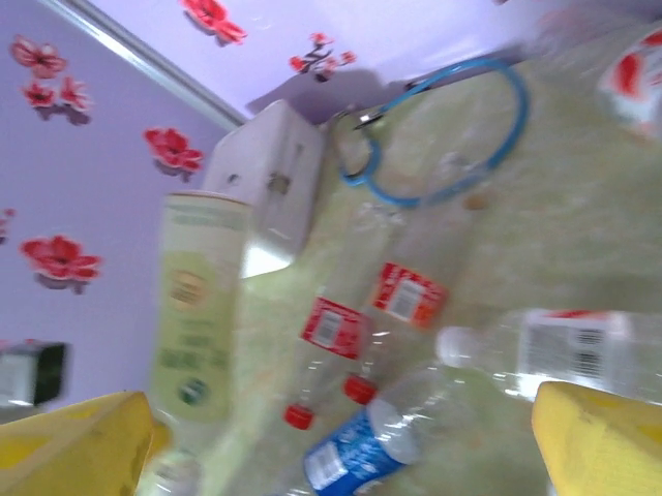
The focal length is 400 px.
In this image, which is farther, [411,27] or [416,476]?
[411,27]

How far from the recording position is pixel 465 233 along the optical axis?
1.305ft

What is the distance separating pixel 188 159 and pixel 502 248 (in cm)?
63.6

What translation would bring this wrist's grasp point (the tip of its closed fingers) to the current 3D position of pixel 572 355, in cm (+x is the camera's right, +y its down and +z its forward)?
(13.9, 2.7, 14.2)

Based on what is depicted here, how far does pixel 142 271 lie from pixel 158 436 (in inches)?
21.68

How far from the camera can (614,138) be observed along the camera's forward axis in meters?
0.332

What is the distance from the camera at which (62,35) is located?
0.648m

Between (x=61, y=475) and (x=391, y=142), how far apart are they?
1.715ft

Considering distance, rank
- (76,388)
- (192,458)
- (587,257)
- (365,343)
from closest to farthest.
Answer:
(192,458), (587,257), (365,343), (76,388)

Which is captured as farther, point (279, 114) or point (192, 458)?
point (279, 114)

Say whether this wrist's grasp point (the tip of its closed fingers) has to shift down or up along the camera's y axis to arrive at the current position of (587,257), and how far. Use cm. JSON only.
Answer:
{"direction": "up", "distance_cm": 2.9}

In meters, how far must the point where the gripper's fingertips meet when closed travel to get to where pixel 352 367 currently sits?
0.300

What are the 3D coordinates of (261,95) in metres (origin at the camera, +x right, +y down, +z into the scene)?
(-0.132, -0.278, 0.729)

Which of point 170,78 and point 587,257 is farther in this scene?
point 170,78

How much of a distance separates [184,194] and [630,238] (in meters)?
0.325

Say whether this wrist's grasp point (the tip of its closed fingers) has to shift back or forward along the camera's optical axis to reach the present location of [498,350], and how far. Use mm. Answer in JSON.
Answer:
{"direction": "forward", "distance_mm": 181}

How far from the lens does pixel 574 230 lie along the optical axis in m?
0.324

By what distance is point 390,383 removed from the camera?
0.378 m

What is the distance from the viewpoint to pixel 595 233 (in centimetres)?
31.3

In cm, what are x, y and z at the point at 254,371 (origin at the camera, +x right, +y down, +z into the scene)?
(-10.6, 16.5, 54.0)

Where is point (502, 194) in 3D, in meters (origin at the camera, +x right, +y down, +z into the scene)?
(0.162, -0.052, 0.386)

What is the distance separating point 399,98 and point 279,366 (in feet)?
1.287

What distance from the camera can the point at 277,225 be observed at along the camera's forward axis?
547 mm

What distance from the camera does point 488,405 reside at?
315 millimetres

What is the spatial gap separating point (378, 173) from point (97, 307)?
54.0cm

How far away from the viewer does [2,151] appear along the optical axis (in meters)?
0.607

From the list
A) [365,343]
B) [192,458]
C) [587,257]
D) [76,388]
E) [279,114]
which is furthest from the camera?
[76,388]
